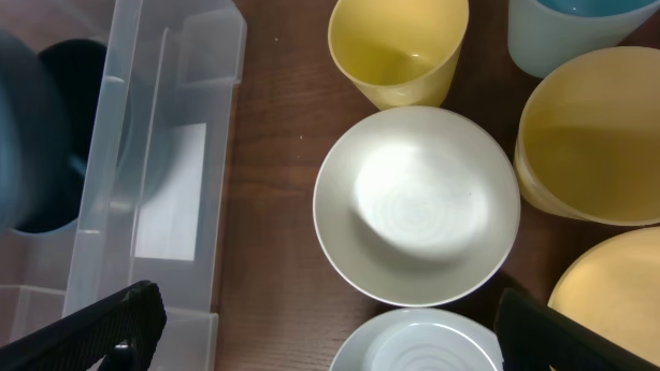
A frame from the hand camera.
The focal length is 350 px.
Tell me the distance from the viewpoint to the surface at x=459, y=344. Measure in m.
~0.222 meters
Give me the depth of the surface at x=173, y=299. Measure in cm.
~29.9 centimeters
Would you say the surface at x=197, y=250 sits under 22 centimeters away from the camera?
nope
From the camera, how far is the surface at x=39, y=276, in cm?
~35.7 centimeters
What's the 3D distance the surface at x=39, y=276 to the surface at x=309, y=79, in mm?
~348 millimeters
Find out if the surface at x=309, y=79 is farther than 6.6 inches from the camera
yep
